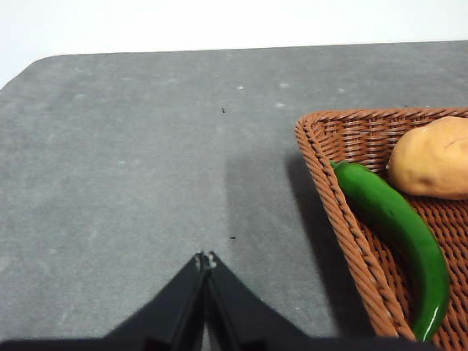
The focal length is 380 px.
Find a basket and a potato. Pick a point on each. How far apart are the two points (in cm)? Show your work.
Basket: at (350, 237), depth ~ 21.3 cm
Potato: at (434, 157), depth ~ 28.2 cm
Offset in the image plane ~ 10.1 cm
Depth offset = 28.2 - 21.3 = 6.9 cm
Straight-line distance = sqrt(offset in the image plane**2 + depth offset**2) = sqrt(10.1**2 + 6.9**2) = 12.2 cm
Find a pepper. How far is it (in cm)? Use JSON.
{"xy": [397, 234], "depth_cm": 25.5}
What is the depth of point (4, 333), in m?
0.239
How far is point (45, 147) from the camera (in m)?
0.432
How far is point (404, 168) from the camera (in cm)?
29.6
